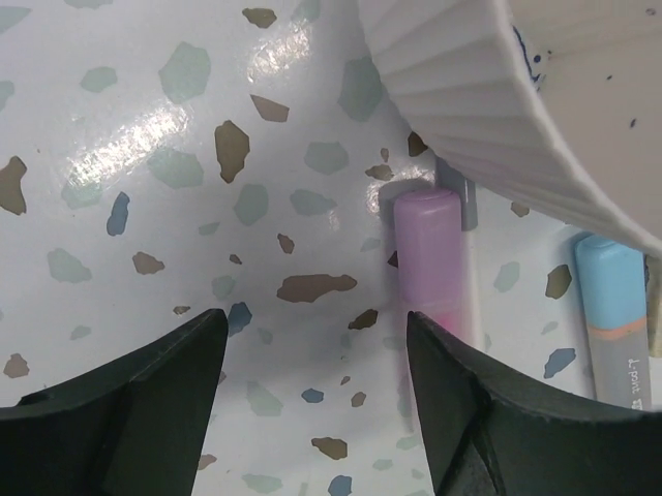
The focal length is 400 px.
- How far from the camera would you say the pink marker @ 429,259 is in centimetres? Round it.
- Estimated at 15 cm.
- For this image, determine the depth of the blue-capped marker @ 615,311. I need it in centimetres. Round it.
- I'd say 16 cm.
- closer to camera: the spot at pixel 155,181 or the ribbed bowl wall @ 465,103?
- The closer one is the ribbed bowl wall @ 465,103.
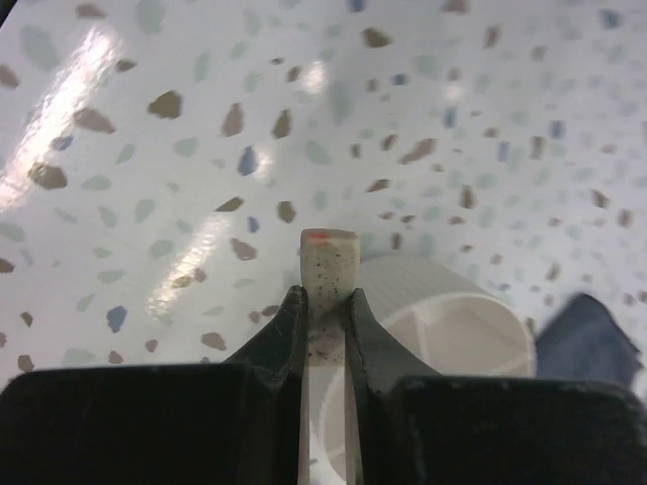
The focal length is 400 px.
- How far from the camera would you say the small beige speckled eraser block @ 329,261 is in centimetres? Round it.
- Estimated at 13 cm.
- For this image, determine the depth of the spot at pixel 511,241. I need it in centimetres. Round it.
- I'd say 34 cm.
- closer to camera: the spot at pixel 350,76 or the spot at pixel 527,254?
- The closer one is the spot at pixel 350,76.
